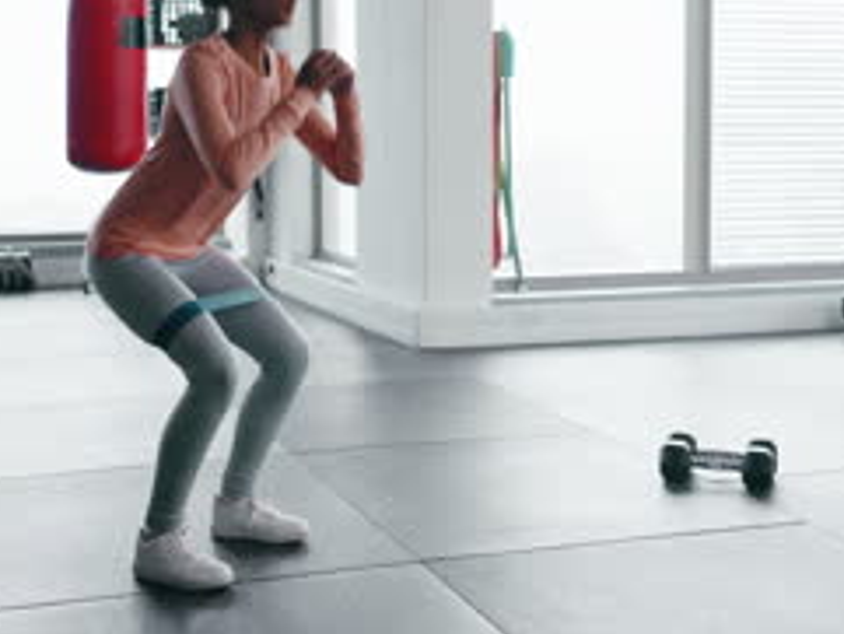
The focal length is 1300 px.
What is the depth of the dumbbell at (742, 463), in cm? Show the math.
Endpoints: (659, 459), (778, 469)
Physical size ≈ 31.1 cm
Size in pixels = √((778 − 659)² + (469 − 459)²) = 119 px
Distance from the camera = focal length × physical size / size in pixels = 1300 × 31.1 / 119 = 339.7 cm
